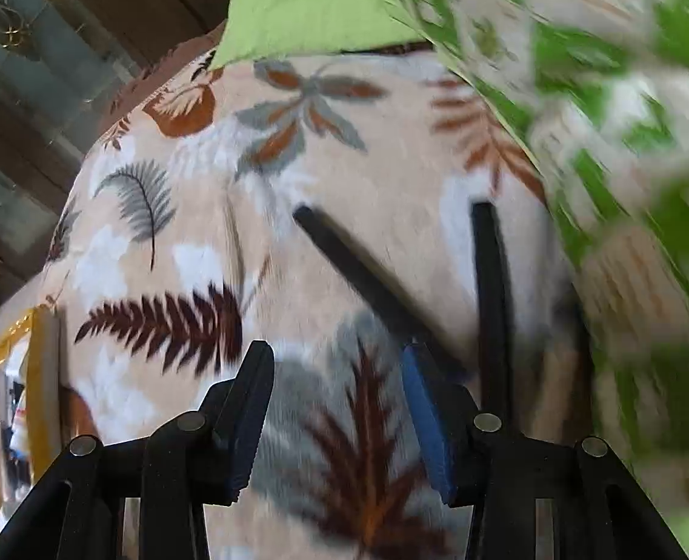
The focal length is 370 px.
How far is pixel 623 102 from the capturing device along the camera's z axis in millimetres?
82

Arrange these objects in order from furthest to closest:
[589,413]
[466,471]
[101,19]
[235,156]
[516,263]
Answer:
1. [101,19]
2. [235,156]
3. [516,263]
4. [589,413]
5. [466,471]

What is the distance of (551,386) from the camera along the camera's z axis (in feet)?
0.445

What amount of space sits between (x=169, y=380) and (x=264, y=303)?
0.294ft

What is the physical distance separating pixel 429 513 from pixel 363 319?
105 mm

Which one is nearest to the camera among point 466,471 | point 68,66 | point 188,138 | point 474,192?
point 466,471

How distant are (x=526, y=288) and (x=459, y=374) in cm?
5.2

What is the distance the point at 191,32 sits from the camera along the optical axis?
789mm

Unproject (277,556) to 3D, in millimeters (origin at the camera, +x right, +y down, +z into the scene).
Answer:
(-34, 147, 156)

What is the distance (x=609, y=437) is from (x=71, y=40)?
1.275m

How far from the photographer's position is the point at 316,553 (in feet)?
0.495

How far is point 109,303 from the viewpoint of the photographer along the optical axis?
28.8 cm

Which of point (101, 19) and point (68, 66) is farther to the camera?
point (68, 66)

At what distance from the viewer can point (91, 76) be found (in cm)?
80.1

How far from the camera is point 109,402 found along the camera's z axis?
0.244 metres

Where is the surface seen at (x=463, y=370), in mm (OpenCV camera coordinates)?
(55, 42, 164)

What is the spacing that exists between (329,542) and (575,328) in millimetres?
153

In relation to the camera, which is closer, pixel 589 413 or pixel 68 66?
pixel 589 413

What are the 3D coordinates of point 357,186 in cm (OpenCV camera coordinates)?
(0.8, -5.7, 22.5)

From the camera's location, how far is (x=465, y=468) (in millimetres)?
69

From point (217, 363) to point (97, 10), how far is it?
1.048 metres

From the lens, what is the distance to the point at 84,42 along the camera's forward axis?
0.699 m

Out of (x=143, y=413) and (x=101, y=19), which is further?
(x=101, y=19)
